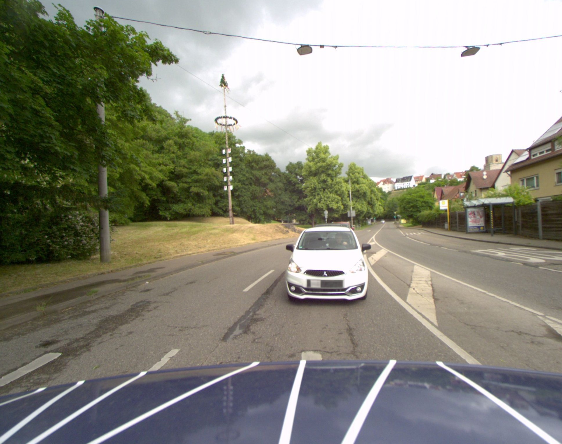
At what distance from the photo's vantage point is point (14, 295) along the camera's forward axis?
23.5 feet

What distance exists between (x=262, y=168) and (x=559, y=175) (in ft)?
172

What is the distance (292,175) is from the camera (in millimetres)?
62140

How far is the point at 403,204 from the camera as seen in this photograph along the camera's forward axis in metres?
49.5

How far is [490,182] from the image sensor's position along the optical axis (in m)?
44.4

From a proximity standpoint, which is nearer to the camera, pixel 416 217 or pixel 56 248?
pixel 56 248

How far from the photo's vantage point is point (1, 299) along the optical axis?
6803mm

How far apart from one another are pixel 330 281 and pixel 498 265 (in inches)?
313

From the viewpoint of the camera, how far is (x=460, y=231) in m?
24.7

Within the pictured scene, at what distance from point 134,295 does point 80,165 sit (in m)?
3.63

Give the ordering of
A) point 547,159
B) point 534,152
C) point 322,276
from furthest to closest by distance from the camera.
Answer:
point 534,152 > point 547,159 > point 322,276

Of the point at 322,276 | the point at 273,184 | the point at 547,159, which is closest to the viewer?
the point at 322,276

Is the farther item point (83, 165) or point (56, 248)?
point (56, 248)

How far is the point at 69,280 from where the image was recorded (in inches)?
342

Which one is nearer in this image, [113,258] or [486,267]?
[486,267]

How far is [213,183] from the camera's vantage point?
4475 cm

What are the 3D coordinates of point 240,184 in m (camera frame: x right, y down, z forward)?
(-6.77, -6.49, 46.97)

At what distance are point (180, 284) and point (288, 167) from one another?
193ft

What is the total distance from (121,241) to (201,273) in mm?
10331

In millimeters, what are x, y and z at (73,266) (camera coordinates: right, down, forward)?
(-7853, 1691, 10843)

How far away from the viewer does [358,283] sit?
4714mm

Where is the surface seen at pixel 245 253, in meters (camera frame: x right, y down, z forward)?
(-1.92, 1.79, 15.17)

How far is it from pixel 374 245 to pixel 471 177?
149 feet
